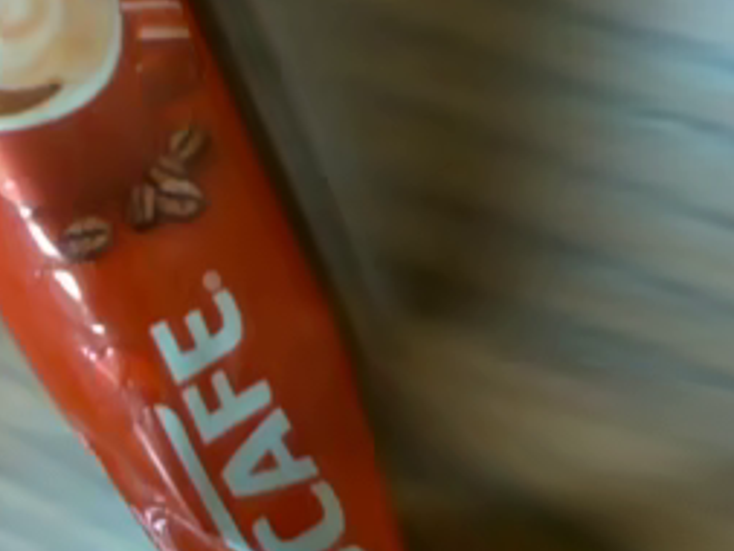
<question>What's the depth of the spot at (187, 329) in this frame in centimeters? No need to be exact. Don't use digits.</question>
<answer>Eight centimetres</answer>
<question>How far is the spot at (221, 210) from where the picture was taken in centimeters? No need to be exact. Don't use digits.</question>
<answer>Eight centimetres</answer>
<question>Depth of the spot at (665, 462) from the viewer in centimeters? No need to be exact. Don't use digits.</question>
<answer>Nine centimetres</answer>
<question>How far into the scene is the spot at (726, 294), counting from the camera in centimeters? No need to be exact. Don't use digits.</question>
<answer>Nine centimetres</answer>
<question>Find the distance between the spot at (674, 488) and the camera. Use centimeters. No need to be exact. Don't use digits.</question>
<answer>Nine centimetres</answer>
<question>What's the distance to the spot at (100, 102) from the camera position in centimeters? No need to be exact. Don't use digits.</question>
<answer>Seven centimetres</answer>
<question>What's the camera's distance to the spot at (248, 36) in centimeters? No need to be exact. Don't use digits.</question>
<answer>Eight centimetres</answer>
<question>what's the real distance the spot at (674, 488) to the spot at (726, 294)
Use centimeters. No need to be exact. Don't use digits.</question>
<answer>Two centimetres</answer>
